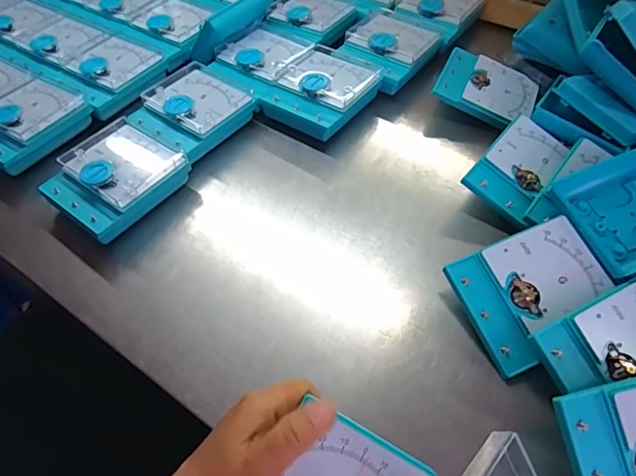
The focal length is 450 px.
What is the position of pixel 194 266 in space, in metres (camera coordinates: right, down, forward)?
(-0.114, 0.027, 0.414)

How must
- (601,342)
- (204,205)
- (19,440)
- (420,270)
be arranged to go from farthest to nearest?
(19,440) > (204,205) > (420,270) > (601,342)

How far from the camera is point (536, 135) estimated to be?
1.484 feet

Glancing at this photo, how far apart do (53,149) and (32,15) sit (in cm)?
28.2

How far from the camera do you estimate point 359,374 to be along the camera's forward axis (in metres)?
0.35

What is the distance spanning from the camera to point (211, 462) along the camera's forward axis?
253 mm

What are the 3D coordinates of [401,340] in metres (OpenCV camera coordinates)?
(0.068, 0.083, 0.367)

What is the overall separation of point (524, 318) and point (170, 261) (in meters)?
0.31

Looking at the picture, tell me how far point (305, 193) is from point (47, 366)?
1.35 meters

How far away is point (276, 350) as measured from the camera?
1.189 feet

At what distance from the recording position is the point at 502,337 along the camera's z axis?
34.9 centimetres

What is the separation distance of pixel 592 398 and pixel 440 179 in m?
0.25

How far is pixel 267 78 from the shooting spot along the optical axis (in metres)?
0.54

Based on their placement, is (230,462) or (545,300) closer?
(230,462)

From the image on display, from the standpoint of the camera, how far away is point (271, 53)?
55.6 centimetres

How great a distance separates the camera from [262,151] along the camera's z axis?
51.2 cm

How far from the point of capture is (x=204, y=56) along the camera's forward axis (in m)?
0.57

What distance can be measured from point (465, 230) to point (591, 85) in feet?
0.66

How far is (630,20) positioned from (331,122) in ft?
0.92

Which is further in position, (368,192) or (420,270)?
(368,192)

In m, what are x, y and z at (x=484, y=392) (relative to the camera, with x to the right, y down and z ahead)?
(0.125, 0.116, 0.337)

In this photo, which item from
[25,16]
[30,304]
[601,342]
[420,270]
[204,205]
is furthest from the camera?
[30,304]

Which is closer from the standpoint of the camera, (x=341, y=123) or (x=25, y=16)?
(x=341, y=123)
